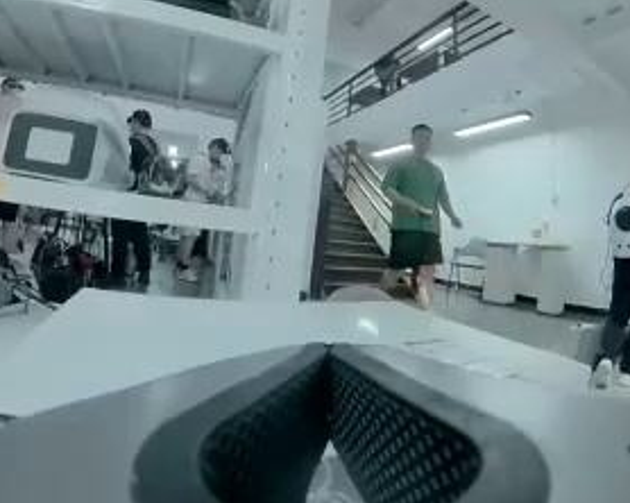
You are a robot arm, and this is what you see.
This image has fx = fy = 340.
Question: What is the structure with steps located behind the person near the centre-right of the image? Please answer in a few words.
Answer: A staircase with railings

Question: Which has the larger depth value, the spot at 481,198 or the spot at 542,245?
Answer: The spot at 481,198.

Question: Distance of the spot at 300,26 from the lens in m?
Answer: Around 0.70 m.

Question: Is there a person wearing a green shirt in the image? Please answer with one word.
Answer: Yes

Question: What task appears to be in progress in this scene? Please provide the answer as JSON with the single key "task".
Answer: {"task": "holding a gripper over a white surface beside a shelving rack"}

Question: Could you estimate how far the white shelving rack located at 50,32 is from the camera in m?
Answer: Around 0.67 m.

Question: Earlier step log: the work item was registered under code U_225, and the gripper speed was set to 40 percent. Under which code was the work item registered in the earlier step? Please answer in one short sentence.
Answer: The work item was registered under code U_225.

